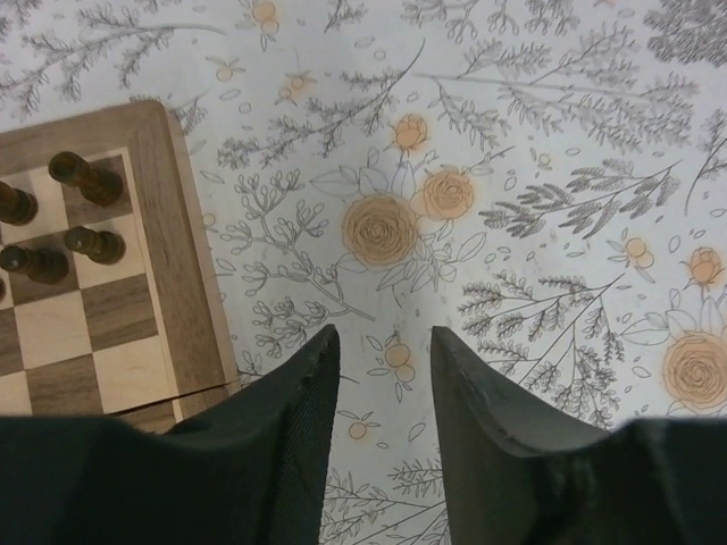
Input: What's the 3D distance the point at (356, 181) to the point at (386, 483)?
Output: 156 mm
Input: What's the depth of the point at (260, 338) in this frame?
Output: 253 mm
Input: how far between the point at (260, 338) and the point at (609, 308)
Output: 182 mm
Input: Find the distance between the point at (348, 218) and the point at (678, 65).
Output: 205 mm
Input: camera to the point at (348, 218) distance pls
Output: 260 mm
